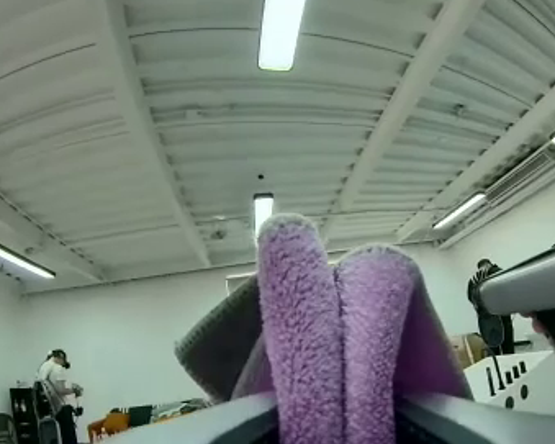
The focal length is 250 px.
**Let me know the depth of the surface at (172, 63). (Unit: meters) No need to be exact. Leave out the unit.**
1.50

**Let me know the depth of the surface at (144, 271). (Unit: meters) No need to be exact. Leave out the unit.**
4.09

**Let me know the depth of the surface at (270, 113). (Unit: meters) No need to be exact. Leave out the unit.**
1.99

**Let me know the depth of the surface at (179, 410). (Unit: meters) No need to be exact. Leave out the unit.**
2.92

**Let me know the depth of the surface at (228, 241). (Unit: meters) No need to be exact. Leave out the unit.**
3.95

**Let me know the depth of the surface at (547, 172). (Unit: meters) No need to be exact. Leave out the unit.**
2.31

